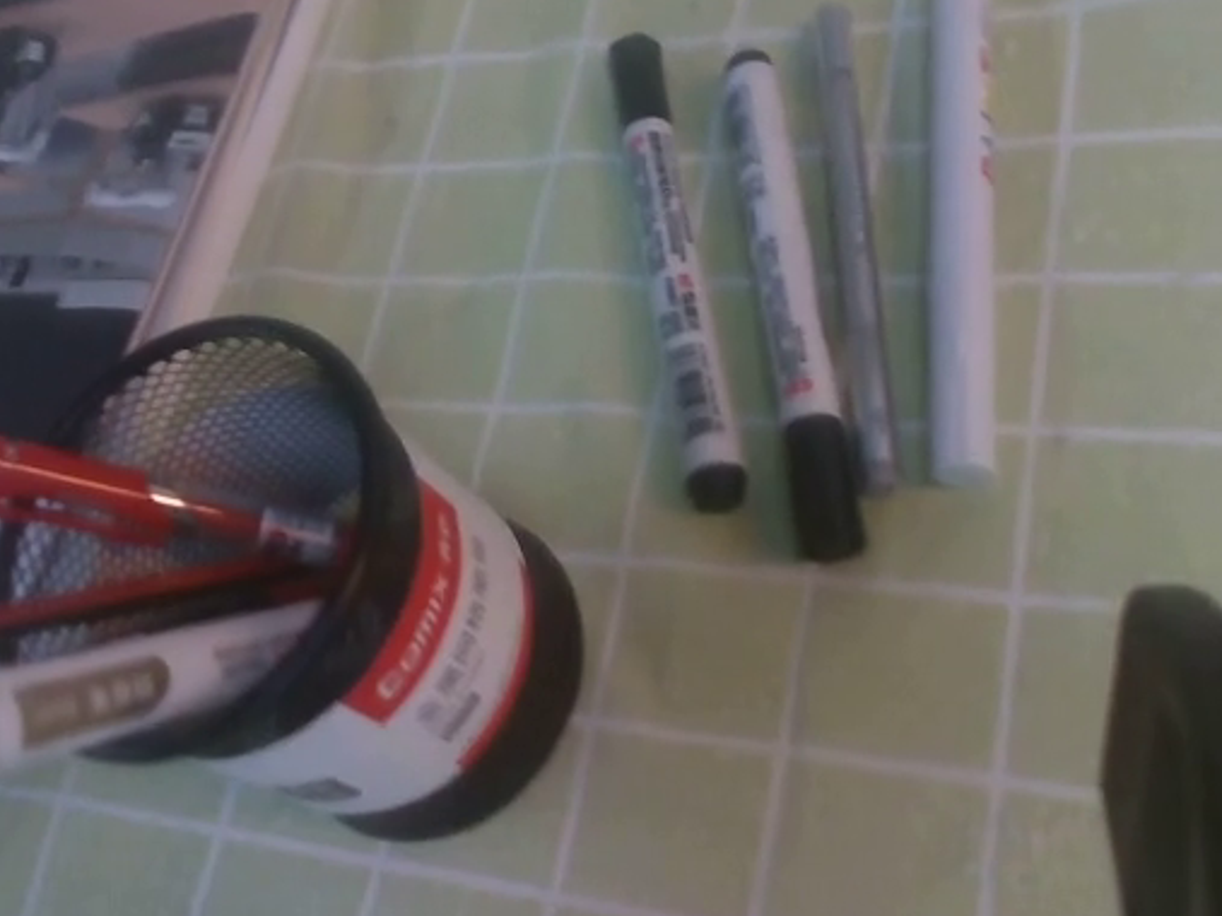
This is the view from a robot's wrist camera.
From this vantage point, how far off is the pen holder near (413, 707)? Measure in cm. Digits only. 29.4
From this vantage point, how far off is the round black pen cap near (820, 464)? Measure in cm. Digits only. 33.5
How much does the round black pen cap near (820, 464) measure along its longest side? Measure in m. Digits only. 0.035
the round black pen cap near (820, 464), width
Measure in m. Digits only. 0.015
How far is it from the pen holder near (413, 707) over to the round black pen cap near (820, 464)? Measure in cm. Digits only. 10.7
